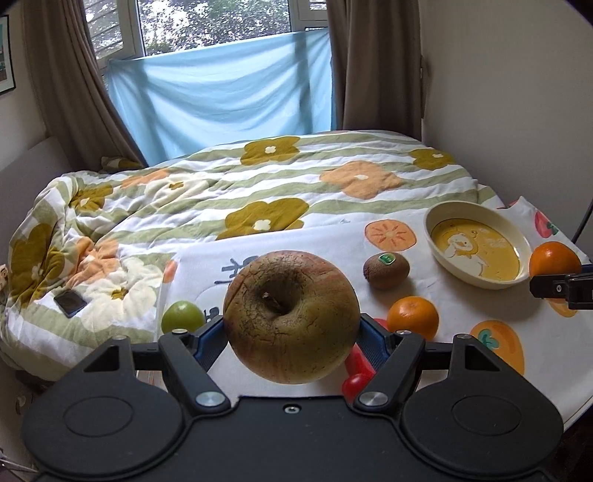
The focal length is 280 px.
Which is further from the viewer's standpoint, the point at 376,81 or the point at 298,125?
the point at 298,125

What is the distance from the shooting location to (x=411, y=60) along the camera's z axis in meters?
1.135

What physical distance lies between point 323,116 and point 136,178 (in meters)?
1.128

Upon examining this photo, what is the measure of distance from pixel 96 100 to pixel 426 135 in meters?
1.915

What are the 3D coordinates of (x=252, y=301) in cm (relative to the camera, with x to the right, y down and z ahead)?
(-1.8, 2.0, 12.6)

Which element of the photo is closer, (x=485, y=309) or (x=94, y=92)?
(x=485, y=309)

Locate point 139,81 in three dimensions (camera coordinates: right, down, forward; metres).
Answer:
(-0.878, -1.014, 1.170)

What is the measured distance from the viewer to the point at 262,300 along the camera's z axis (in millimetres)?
126

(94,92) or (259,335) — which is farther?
(94,92)

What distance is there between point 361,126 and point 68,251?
5.096 ft

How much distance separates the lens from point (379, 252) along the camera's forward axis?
396 millimetres

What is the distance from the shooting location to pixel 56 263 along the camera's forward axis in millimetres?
661

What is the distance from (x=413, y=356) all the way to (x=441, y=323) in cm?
25.6

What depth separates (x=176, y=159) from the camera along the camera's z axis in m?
1.236

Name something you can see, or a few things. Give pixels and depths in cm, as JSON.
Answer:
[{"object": "cherry tomato", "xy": [353, 383], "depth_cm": 23.1}, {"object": "phone", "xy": [69, 302], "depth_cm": 61.3}, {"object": "flowered quilt", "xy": [259, 178], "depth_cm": 101.7}]

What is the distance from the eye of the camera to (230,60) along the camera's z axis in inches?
48.40

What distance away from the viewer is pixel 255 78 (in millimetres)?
1322

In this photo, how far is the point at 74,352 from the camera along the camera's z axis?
0.504m
